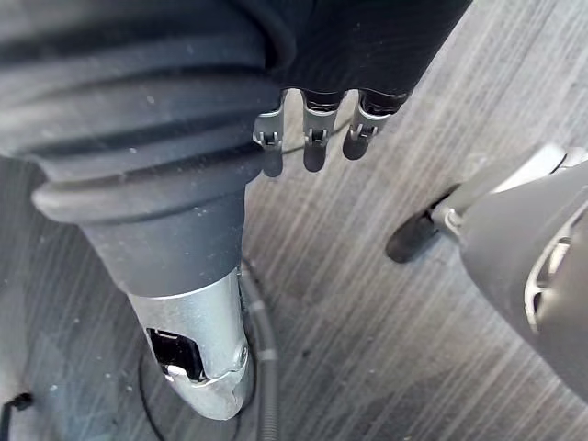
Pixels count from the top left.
Which one's nearer, the spot at pixel <217, 337> or the floor at <367, 302>?
[A] the spot at pixel <217, 337>
[B] the floor at <367, 302>
A
The spot at pixel <490, 135> or the spot at pixel <39, 369>, farther from camera?
[A] the spot at pixel <39, 369>
[B] the spot at pixel <490, 135>
A
Is the spot at pixel <508, 364> nearer the camera than the spot at pixel <564, 226> is?
[A] Yes
[B] No
B
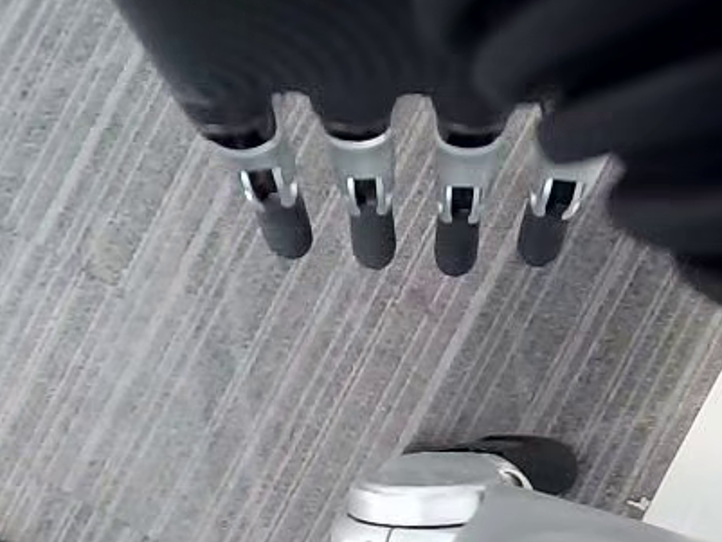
Which one's nearer, the grey striped floor at <78, 332> or the spot at pixel <701, 251>?
[A] the spot at pixel <701, 251>
[B] the grey striped floor at <78, 332>
A
Is the spot at pixel <65, 31> nearer the camera than the spot at pixel <710, 287> is?
[A] No
[B] Yes
A
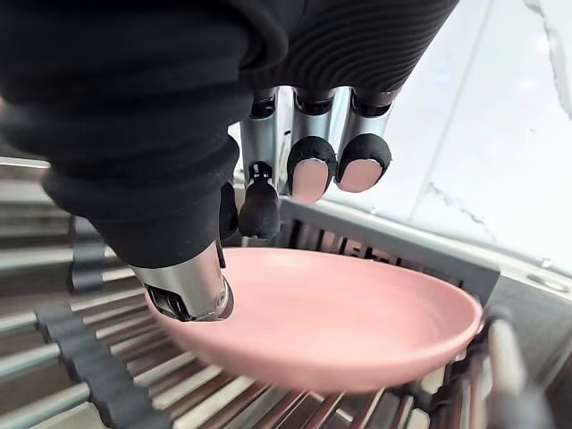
Is the spot at pixel <467, 147> nearer the camera than the spot at pixel <202, 303> is?
[A] Yes
[B] No
B
